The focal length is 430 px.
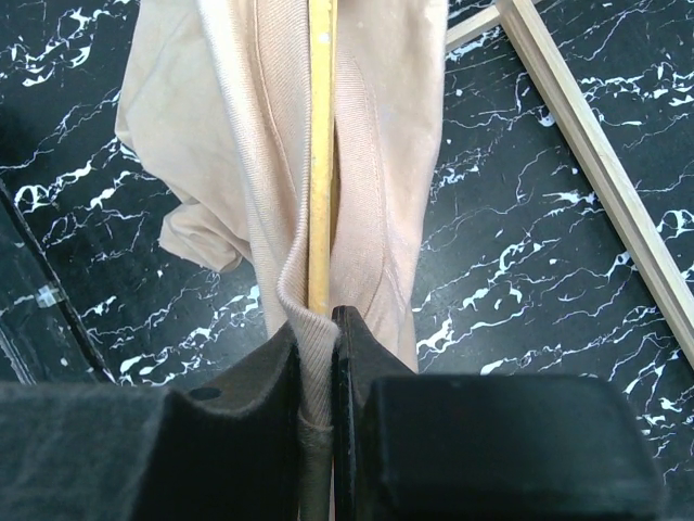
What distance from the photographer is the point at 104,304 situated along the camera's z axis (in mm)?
431

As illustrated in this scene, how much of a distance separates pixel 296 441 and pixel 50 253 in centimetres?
44.4

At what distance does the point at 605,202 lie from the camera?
40.3 cm

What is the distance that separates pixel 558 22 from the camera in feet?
1.352

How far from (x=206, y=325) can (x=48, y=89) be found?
0.947 ft

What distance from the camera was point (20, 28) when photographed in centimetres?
42.9

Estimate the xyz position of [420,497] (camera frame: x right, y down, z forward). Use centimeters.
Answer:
(0.5, 1.7, 3.1)

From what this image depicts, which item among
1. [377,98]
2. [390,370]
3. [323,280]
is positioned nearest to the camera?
[390,370]

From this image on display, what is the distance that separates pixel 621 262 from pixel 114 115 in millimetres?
526

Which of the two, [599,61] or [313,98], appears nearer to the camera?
[313,98]

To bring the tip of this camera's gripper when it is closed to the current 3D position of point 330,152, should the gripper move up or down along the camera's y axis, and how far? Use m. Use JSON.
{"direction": "up", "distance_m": 0.046}

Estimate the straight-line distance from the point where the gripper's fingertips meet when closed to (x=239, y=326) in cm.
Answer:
29.9

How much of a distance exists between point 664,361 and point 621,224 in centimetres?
14.5

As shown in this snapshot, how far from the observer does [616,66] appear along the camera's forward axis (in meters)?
0.412

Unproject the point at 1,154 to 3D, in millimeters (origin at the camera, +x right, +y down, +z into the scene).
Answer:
(-354, -112, 432)

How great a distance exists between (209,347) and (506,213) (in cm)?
32.4

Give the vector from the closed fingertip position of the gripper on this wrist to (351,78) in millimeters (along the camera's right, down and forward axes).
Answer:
(10, -82, 1)

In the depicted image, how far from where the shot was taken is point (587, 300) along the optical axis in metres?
0.416

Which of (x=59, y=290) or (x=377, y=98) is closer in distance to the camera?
(x=377, y=98)

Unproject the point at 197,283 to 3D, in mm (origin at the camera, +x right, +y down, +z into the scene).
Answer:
(-151, 19, 428)

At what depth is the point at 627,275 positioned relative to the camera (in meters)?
0.415

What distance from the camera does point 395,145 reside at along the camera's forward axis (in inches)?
6.71

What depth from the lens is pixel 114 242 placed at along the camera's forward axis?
0.430 meters

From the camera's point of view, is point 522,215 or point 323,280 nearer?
point 323,280

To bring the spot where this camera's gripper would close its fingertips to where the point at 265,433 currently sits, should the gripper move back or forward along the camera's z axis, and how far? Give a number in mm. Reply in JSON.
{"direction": "back", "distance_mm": 87}

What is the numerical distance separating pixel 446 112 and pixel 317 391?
37.5 centimetres

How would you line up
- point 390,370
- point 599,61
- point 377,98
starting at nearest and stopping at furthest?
point 390,370
point 377,98
point 599,61
